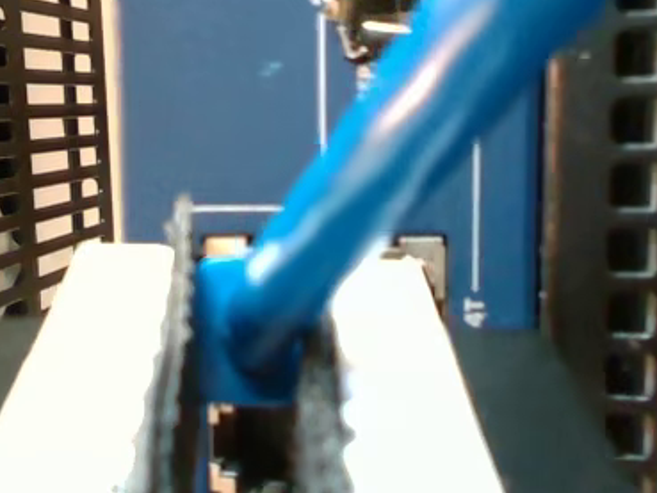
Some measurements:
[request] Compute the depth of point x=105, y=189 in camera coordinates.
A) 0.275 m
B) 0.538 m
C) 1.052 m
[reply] B) 0.538 m
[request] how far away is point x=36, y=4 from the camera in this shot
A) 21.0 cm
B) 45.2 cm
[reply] B) 45.2 cm
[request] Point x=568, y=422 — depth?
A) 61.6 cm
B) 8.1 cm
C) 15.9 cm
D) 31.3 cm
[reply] B) 8.1 cm
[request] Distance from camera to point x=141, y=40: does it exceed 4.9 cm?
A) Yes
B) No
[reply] A) Yes
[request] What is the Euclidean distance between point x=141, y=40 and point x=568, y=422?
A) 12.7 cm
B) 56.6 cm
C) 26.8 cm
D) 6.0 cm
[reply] D) 6.0 cm
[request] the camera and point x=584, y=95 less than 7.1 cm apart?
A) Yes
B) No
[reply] B) No
